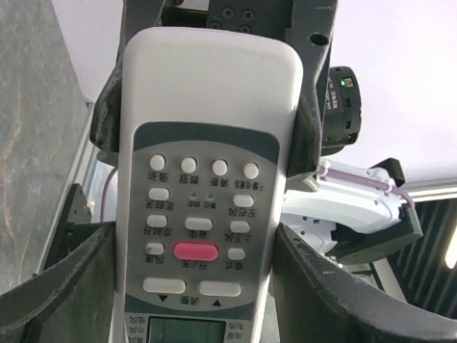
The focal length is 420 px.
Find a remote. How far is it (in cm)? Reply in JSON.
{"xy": [212, 80], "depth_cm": 11.9}
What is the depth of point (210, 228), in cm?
12.8
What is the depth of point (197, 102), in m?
0.120
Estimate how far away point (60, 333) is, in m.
0.084
